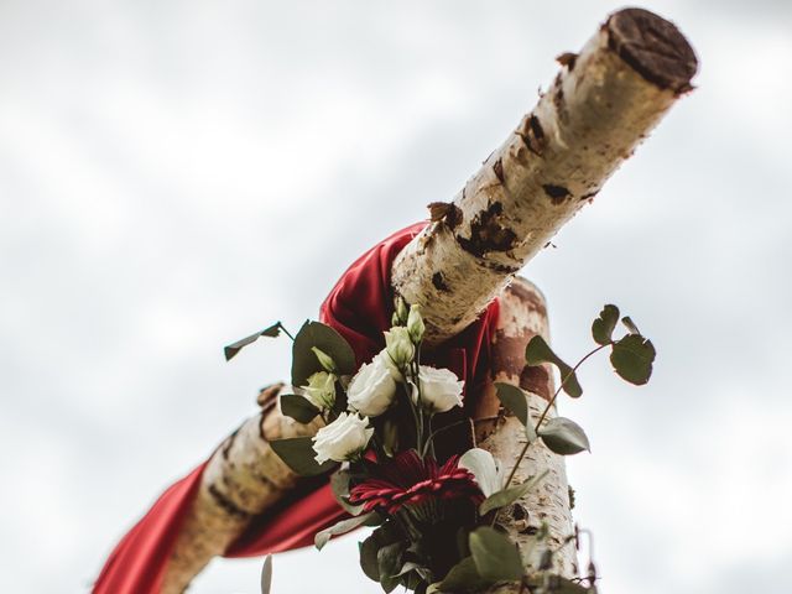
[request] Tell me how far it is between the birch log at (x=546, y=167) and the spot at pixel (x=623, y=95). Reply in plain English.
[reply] A straight line from the birch log at (x=546, y=167) to the spot at pixel (x=623, y=95) would be 0.108 meters long.
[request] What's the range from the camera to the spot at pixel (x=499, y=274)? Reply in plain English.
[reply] Measured from the camera, the spot at pixel (x=499, y=274) is 1.198 meters away.
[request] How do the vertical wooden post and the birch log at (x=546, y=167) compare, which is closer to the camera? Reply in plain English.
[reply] Measured from the camera, the closer of the vertical wooden post and the birch log at (x=546, y=167) is the birch log.
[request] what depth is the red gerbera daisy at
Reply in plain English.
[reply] The z-distance from the camera to the red gerbera daisy is 1.152 meters.
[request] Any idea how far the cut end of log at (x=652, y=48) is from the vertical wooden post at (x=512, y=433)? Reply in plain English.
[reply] The vertical wooden post at (x=512, y=433) lies at a distance from the cut end of log at (x=652, y=48) of about 0.450 meters.
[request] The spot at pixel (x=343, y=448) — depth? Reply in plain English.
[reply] Measured from the camera, the spot at pixel (x=343, y=448) is 1.147 meters away.
